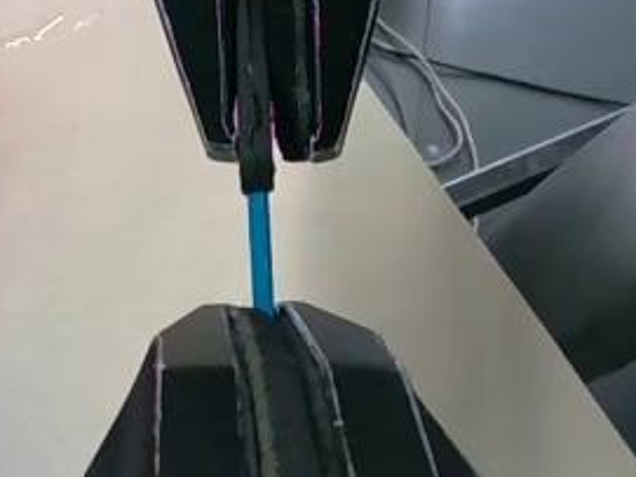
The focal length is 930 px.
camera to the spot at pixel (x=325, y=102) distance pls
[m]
About 0.099m
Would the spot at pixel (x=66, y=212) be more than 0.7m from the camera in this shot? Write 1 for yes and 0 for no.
0
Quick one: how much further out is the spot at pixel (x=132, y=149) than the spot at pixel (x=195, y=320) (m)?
About 0.227m
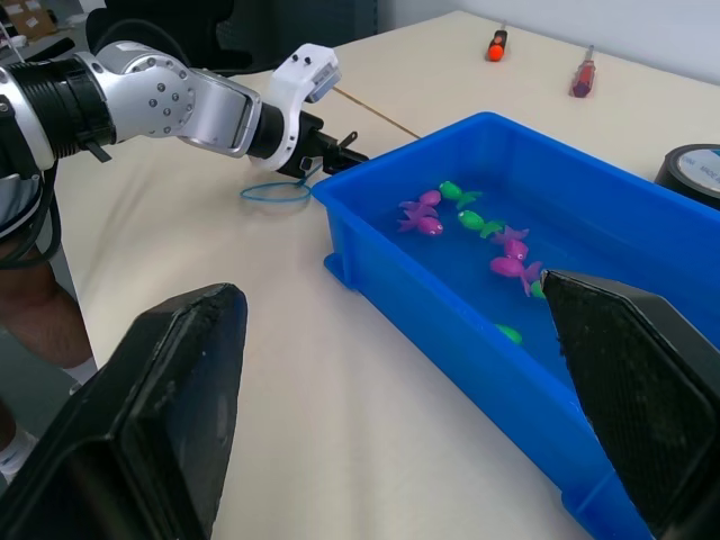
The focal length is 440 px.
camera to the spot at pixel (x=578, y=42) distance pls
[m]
About 0.719m
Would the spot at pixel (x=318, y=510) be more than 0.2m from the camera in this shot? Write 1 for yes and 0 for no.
1
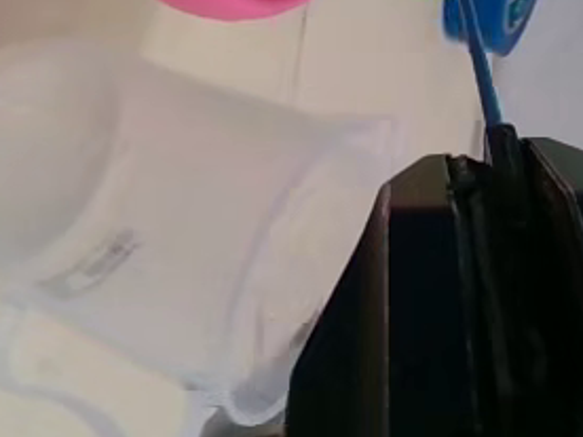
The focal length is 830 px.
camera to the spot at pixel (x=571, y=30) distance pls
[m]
About 0.760m
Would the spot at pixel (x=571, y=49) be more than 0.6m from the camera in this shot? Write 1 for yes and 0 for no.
1
